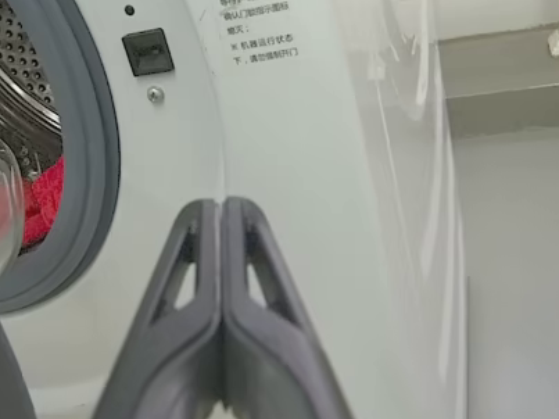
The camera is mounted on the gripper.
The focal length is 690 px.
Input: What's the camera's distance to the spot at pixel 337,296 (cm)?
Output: Close to 34.5 cm.
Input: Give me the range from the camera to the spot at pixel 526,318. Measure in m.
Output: Roughly 0.744 m.
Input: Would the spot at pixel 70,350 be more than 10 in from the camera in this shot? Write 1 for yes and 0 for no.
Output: 1
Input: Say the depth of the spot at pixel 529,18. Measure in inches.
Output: Looks like 43.4 in.
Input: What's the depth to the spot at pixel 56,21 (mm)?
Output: 307 mm, roughly.
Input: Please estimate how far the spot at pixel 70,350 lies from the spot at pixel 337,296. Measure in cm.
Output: approx 20.3 cm
